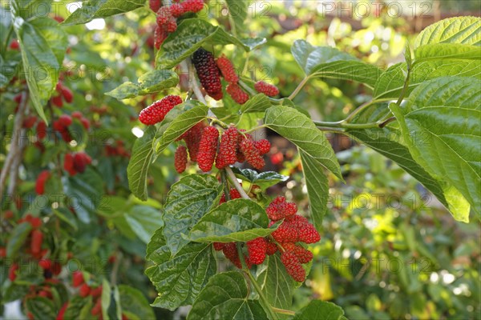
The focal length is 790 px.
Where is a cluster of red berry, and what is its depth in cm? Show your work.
Location: (277, 239)
Edges: (213, 243), (320, 237)
Apparent size = sqrt((320 - 213)**2 + (243 - 237)**2) = 107 px
Actual size ~ 5.3 cm
Distance = focal length * actual size / apparent size = 790 * 5.3 / 107 = 39.1 cm
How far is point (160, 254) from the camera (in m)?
0.398
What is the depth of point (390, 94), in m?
0.439
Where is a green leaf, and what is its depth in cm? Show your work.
Location: (40, 55)
Edges: (36, 18), (46, 122)
Apparent size = sqrt((46 - 36)**2 + (122 - 18)**2) = 104 px
Actual size ~ 7.0 cm
Distance = focal length * actual size / apparent size = 790 * 7.0 / 104 = 53.2 cm
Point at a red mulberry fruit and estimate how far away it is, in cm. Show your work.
Location: (208, 73)
Edges: (198, 49), (218, 99)
Apparent size = sqrt((218 - 198)**2 + (99 - 49)**2) = 54 px
Actual size ~ 3.1 cm
Distance = focal length * actual size / apparent size = 790 * 3.1 / 54 = 45.4 cm
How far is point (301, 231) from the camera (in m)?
0.388
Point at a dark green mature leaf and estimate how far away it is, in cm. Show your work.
Location: (447, 138)
Edges: (433, 81), (466, 220)
Apparent size = sqrt((466 - 433)**2 + (220 - 81)**2) = 143 px
Actual size ~ 7.0 cm
Distance = focal length * actual size / apparent size = 790 * 7.0 / 143 = 38.7 cm
